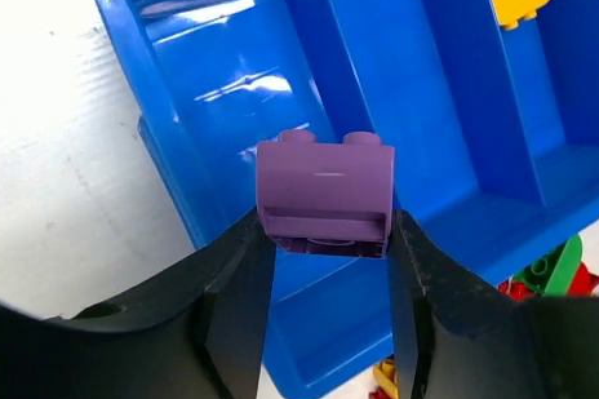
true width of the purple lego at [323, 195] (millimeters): 31
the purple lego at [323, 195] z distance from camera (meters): 0.12
